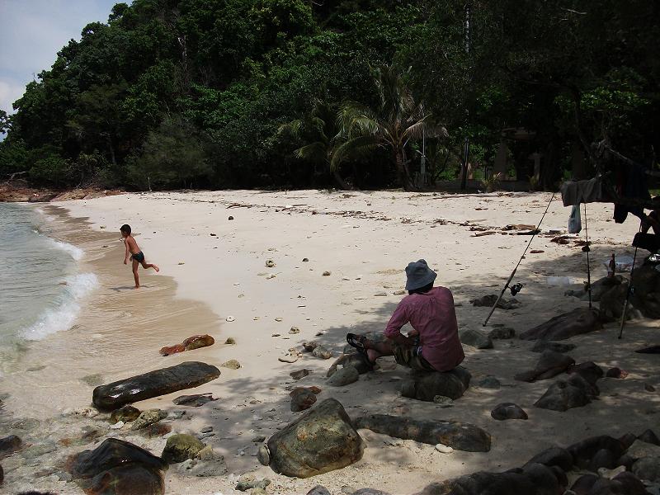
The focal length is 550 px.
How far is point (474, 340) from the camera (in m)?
5.88
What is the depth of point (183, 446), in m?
4.01
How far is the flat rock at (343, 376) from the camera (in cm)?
514.5
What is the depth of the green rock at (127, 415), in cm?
487.1
